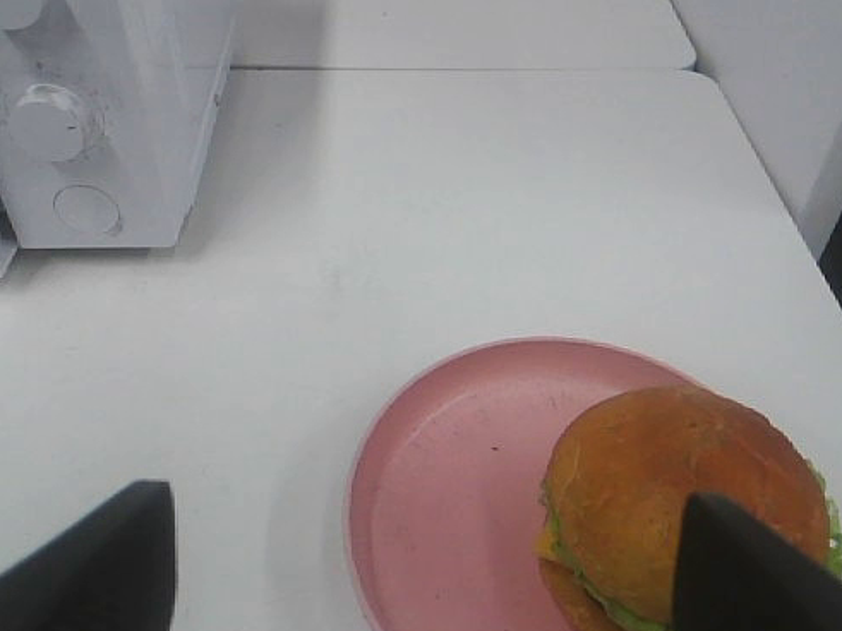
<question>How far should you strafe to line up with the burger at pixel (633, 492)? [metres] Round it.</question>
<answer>right: 0.07 metres</answer>
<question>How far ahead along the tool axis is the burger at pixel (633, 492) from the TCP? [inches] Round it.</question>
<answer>6 inches</answer>
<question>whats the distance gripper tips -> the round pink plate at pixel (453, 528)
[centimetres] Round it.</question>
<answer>28 centimetres</answer>
